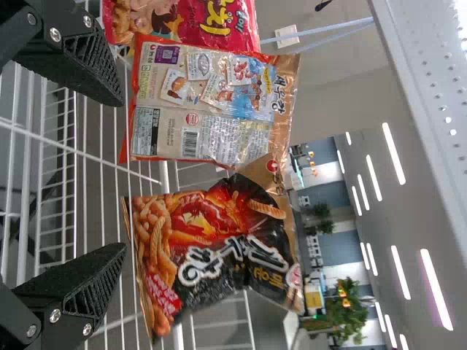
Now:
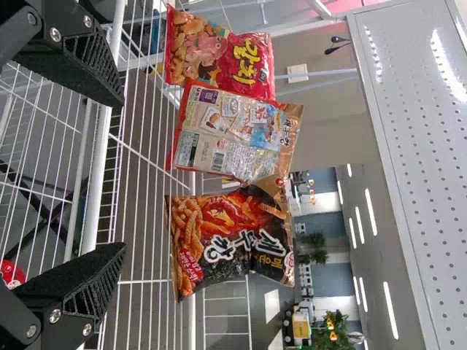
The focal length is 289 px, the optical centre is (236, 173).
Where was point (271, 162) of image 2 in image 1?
[263, 137]
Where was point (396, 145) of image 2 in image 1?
[432, 96]
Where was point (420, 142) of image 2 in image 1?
out of view
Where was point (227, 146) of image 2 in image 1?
[200, 122]
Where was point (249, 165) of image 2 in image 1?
[233, 145]
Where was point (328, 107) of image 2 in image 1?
[324, 70]
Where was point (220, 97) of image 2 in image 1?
[183, 54]
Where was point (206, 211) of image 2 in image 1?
[177, 217]
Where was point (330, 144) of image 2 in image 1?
[329, 111]
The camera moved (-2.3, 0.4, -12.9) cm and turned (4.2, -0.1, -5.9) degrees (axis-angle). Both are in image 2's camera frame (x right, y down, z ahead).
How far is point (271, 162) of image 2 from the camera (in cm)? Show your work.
In image 1: (263, 137)
Lens distortion: small
Without the rotation = (263, 137) rotated by (-4.2, 0.1, 5.9) degrees = (266, 161)
Disparity in x = 266 - 271 = -5 px, too small to triangulate
Depth ~ 50.1 cm
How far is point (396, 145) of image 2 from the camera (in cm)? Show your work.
In image 1: (432, 96)
Lens distortion: small
Without the rotation = (432, 96) rotated by (-4.2, 0.1, 5.9) degrees = (436, 138)
Disparity in x = 436 - 396 = 40 px
Pixels from centre = 436 - 236 = 200 px
Depth = (focal length * move right - pixels from centre * move ahead) / disparity = (289 * (-2.3) - 200 * (-12.9)) / 40 = (-664.7 - (-2580)) / 40 = 1915.3 / 40 = 47.9 cm
